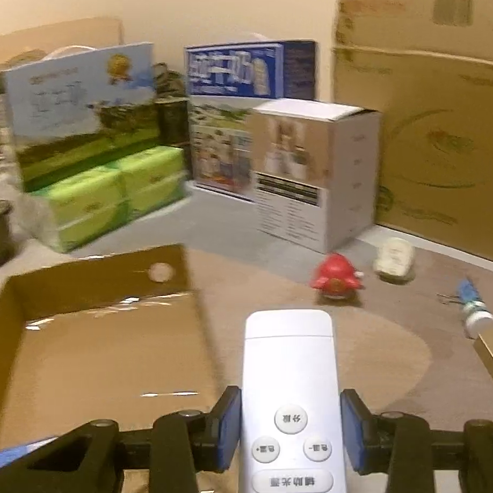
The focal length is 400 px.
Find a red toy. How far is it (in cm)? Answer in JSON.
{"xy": [337, 282], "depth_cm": 42.1}
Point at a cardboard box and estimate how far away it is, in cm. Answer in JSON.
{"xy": [313, 151], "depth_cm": 46.2}
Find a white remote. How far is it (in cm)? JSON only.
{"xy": [292, 455], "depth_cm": 12.6}
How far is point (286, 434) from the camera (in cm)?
13.1
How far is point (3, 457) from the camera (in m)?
0.219
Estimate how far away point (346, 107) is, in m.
0.469
